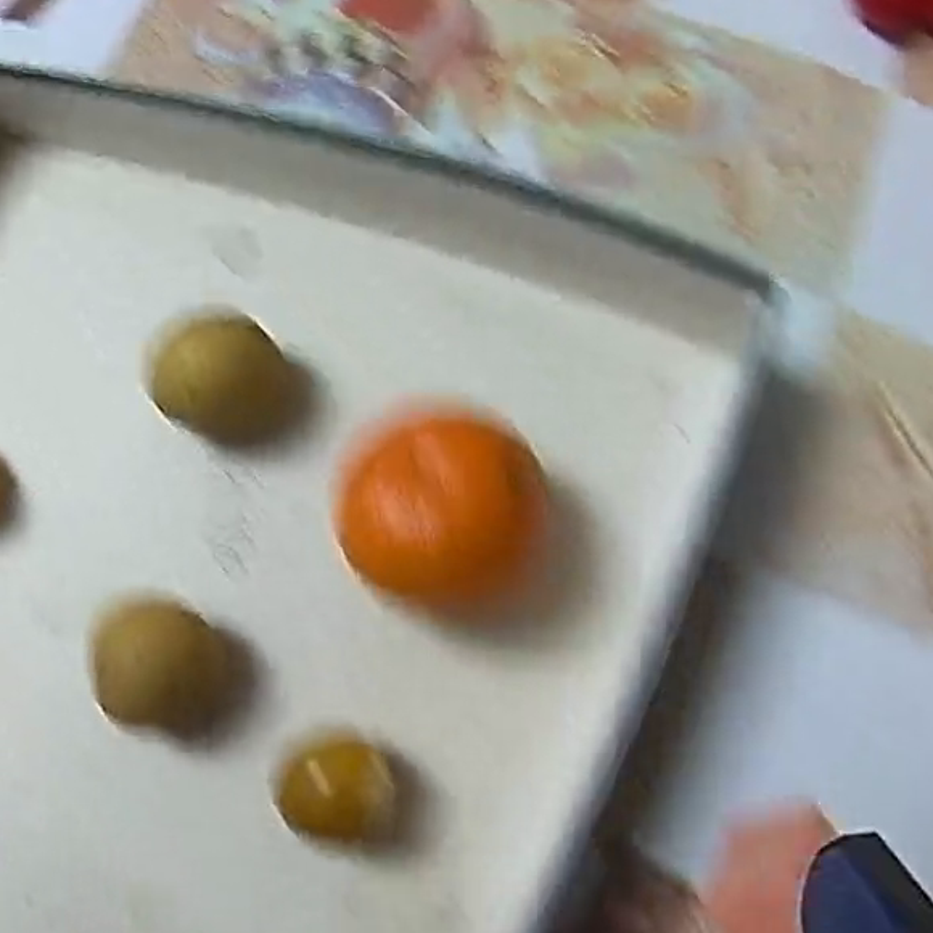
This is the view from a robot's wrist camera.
The orange width?
Answer: 3.8 centimeters
Tell me the distance from the camera to the orange.
Answer: Estimated at 16.8 centimeters.
